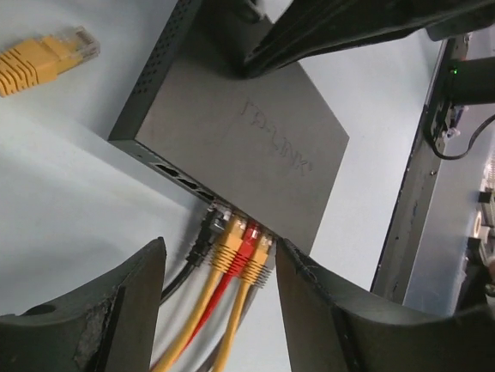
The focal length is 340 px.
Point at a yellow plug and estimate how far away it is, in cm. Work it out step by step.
Pixel: (33, 64)
Opposite edges: (12, 48), (25, 89)
Size in pixels = √((25 - 12)² + (89 - 48)²) = 43 px
Real size ≈ 1.5 cm
Distance from the camera = focal length × real size / size in pixels = 340 × 1.5 / 43 = 11.9 cm
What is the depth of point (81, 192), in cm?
15.0
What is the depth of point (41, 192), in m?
0.139
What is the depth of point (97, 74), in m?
0.148
